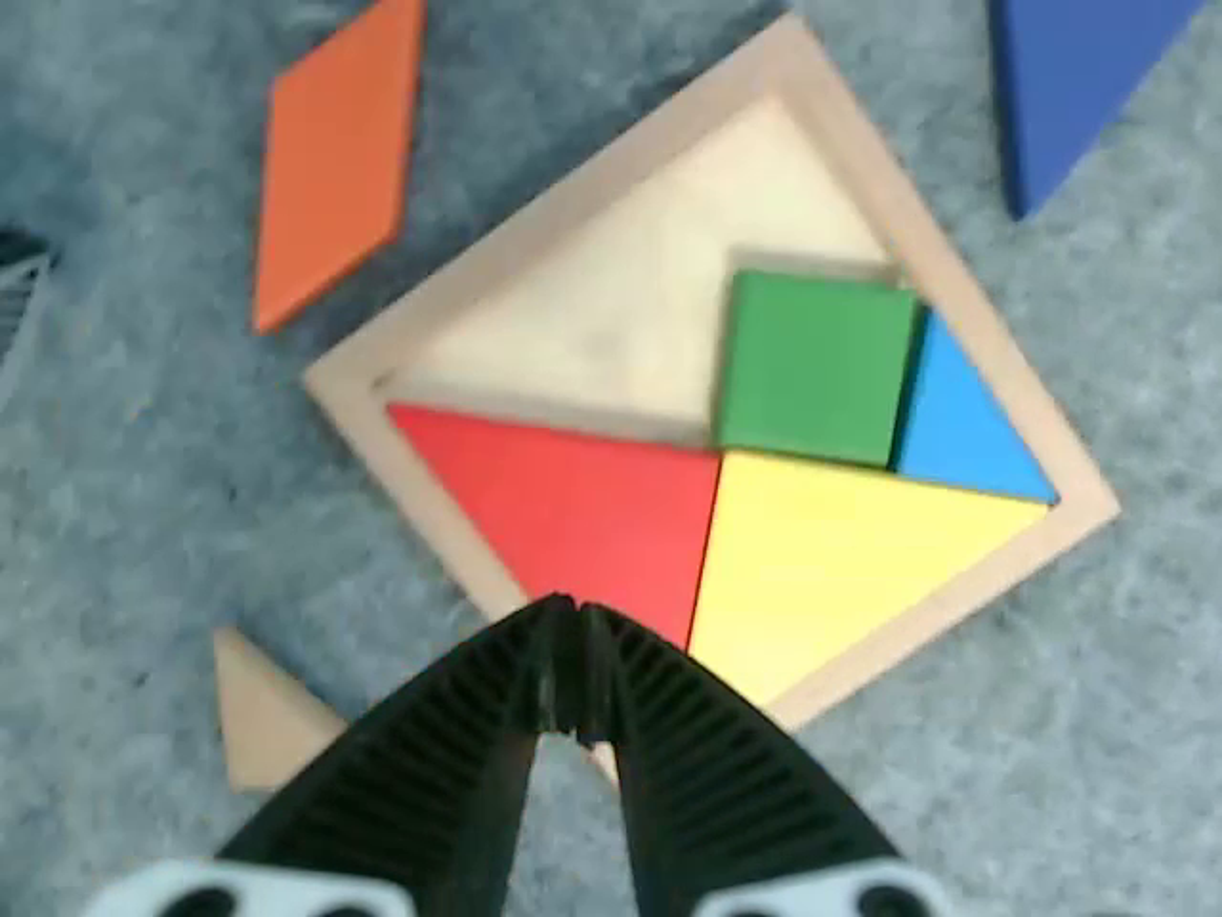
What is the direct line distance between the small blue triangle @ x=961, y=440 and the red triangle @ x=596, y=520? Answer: approx. 7.6 centimeters
